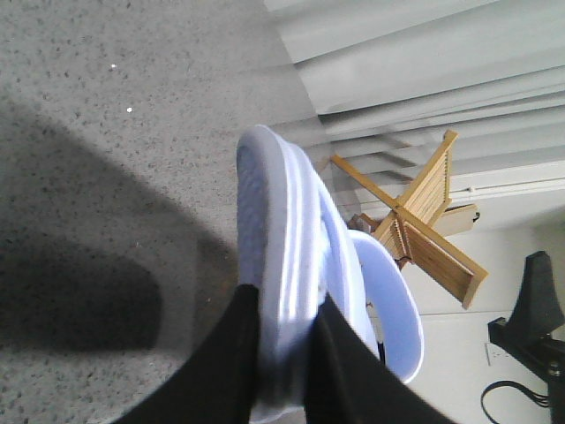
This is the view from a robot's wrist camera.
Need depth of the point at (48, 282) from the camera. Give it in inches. 7.8 in.
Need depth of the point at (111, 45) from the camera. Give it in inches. 10.5 in.
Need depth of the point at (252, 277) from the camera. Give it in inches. 4.5 in.
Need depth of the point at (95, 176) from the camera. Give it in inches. 9.3 in.
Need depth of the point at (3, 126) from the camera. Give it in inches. 7.3 in.
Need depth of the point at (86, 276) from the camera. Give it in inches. 8.7 in.
